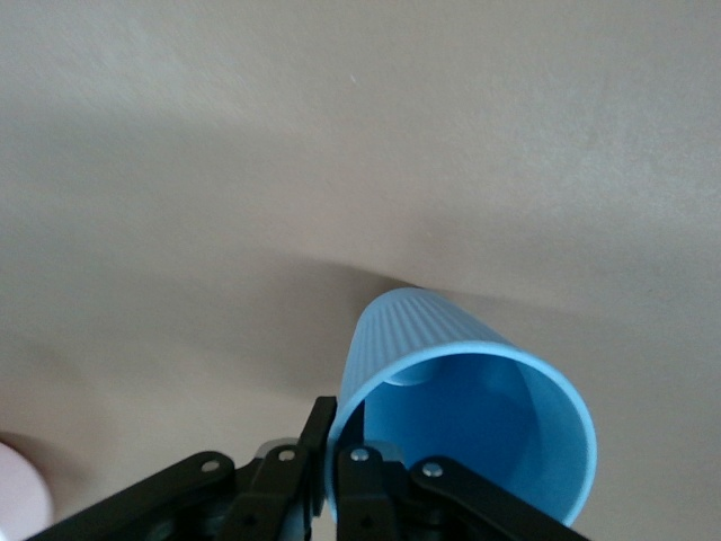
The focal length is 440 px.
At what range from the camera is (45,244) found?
0.725ft

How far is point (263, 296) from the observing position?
0.737 feet

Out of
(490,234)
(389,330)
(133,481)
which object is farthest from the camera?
(133,481)

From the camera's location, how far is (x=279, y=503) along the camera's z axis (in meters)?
0.09

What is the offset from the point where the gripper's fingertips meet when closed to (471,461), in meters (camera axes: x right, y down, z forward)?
(0.052, 0.010, 0.005)

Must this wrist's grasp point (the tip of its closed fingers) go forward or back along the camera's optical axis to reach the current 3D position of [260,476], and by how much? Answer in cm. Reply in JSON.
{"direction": "back", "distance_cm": 5.5}

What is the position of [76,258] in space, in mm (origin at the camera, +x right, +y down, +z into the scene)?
(-148, -9, 223)

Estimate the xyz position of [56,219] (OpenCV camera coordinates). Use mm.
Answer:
(-154, -28, 217)

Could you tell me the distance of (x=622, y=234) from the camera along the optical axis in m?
0.21

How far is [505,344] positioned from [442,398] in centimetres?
9.2

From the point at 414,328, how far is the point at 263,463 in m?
0.06

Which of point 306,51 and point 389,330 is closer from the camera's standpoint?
point 389,330

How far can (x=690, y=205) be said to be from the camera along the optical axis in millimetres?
202

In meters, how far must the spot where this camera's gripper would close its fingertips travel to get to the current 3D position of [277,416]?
0.09

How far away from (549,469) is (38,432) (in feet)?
0.90

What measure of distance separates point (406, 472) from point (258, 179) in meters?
0.15

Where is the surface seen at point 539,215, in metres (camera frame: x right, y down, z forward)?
(0.083, -0.028, 0.207)

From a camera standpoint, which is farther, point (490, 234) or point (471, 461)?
point (490, 234)

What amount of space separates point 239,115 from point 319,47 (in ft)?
0.15

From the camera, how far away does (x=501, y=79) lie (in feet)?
0.63

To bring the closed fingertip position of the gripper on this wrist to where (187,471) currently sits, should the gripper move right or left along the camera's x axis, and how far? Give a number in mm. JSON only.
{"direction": "left", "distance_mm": 35}

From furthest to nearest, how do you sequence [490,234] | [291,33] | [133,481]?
1. [133,481]
2. [490,234]
3. [291,33]

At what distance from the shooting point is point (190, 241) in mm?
218

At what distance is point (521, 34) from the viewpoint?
0.19 m

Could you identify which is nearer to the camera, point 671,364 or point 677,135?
point 677,135

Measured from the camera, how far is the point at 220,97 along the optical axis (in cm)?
19.9

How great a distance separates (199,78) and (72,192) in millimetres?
86
